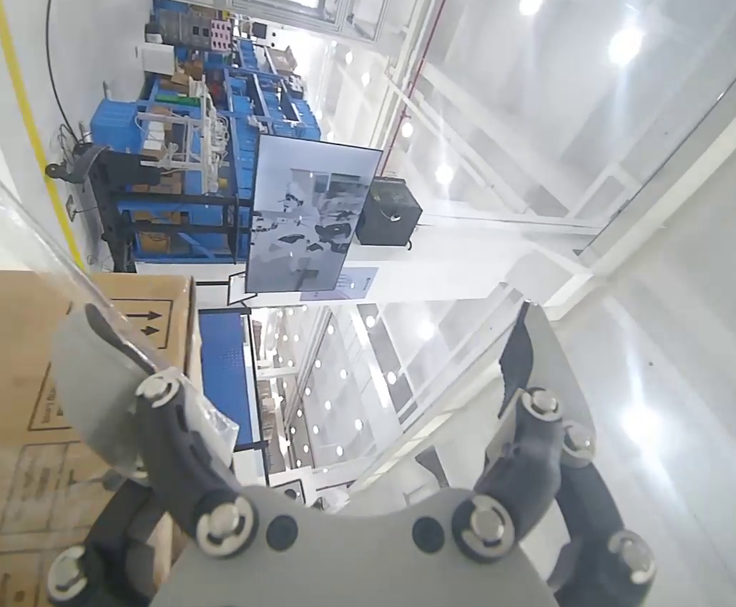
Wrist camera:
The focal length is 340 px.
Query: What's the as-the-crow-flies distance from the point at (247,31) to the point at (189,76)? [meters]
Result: 1.761 meters
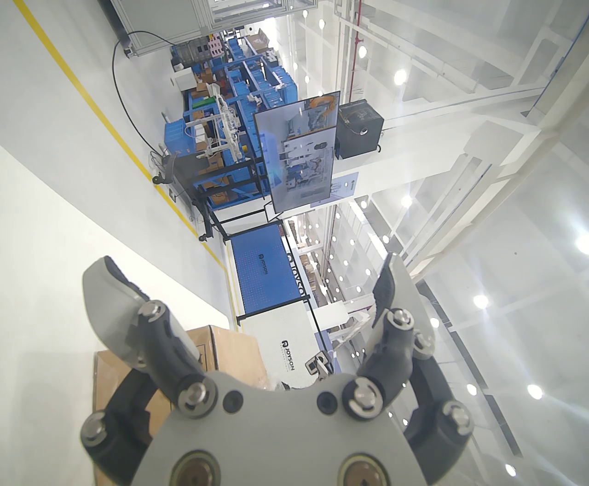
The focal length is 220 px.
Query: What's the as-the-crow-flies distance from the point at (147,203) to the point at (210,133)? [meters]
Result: 1.939 meters
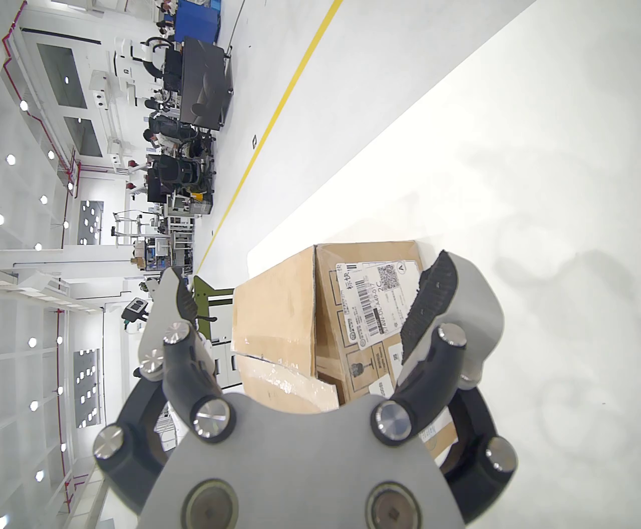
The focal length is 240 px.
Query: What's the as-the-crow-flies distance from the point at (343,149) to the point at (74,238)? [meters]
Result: 7.327 meters
